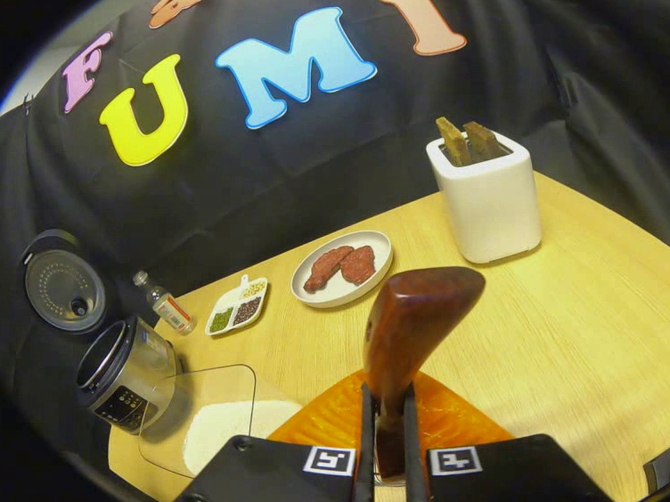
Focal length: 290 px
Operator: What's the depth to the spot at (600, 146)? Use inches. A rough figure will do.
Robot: 19 inches
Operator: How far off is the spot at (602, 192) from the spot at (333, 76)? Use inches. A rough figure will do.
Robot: 34 inches
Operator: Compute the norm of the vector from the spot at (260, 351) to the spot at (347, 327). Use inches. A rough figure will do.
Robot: 6 inches
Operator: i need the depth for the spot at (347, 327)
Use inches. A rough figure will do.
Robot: 15 inches
